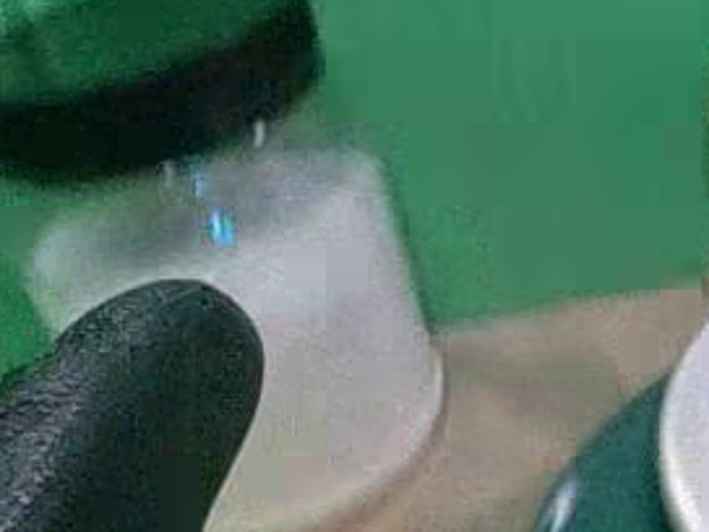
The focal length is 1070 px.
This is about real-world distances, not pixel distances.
What's the spatial distance between point (329, 207) and point (655, 116)?
0.128m
What's the spatial distance between point (572, 436) and point (259, 43)?
0.160m
What's the spatial distance between point (345, 397) and point (533, 475)?
0.065m
Work out how far point (457, 103) is from the camera's viewpoint.
0.367m
Give me the difference in range between point (345, 397) and point (259, 43), the first being farther.
0.044m
what depth is point (329, 207) at
0.312m
Can you tell how far point (655, 116) is from the camera?
0.363m
